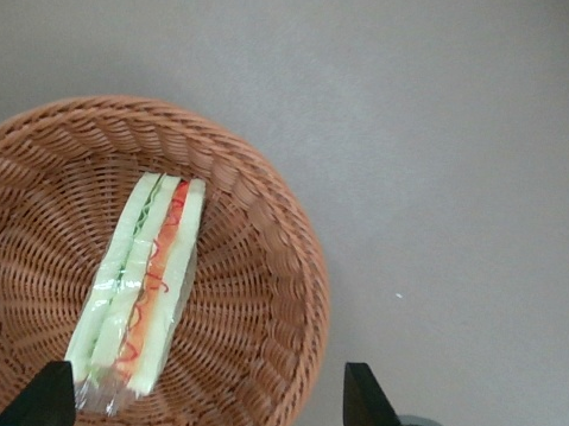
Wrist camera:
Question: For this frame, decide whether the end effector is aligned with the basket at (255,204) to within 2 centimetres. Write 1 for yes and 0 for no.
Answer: 0

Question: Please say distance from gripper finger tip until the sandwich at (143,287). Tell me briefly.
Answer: approx 11.4 centimetres

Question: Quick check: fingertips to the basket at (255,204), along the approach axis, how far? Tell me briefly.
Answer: 17.0 centimetres or so.

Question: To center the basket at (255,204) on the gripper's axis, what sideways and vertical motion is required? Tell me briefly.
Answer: Shift 2.0 centimetres to the right and 3.7 centimetres up.

